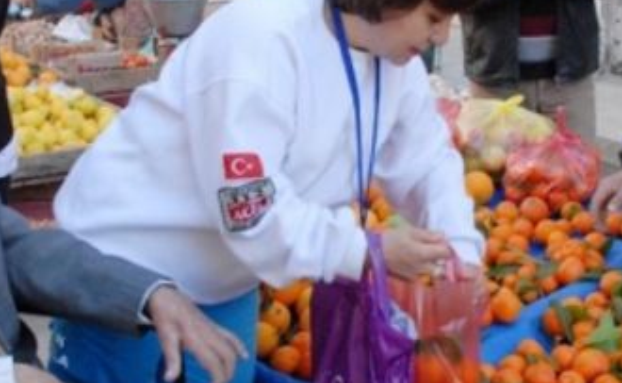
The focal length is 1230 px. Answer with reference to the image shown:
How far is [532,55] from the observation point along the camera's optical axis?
14.1ft

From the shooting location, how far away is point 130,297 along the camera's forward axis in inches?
88.1

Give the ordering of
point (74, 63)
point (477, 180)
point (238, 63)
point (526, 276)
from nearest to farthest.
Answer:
point (238, 63)
point (526, 276)
point (477, 180)
point (74, 63)

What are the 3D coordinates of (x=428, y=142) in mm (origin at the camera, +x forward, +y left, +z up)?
(2537, -244, 101)

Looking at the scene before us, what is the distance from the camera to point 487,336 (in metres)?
2.57

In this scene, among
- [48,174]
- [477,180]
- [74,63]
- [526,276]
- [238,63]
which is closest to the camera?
[238,63]

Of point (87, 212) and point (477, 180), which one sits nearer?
point (87, 212)

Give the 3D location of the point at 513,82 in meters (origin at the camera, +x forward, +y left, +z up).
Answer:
(4.33, -0.72, 0.39)

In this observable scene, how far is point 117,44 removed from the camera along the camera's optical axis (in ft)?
20.2

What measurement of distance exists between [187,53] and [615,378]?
39.2 inches

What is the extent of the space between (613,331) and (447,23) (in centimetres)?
70

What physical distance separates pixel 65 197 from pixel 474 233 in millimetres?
846

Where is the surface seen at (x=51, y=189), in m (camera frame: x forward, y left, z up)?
(4.68, 0.98, 0.01)

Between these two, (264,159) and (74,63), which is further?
(74,63)

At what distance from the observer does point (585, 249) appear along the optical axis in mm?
2855

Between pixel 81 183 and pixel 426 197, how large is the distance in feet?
2.31

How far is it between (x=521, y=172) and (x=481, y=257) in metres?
0.83

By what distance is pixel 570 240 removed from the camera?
2938 millimetres

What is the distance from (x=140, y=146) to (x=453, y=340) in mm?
699

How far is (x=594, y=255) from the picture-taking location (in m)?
2.84

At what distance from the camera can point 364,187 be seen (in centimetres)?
239

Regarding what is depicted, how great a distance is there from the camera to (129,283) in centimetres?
225

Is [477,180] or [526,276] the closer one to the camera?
[526,276]
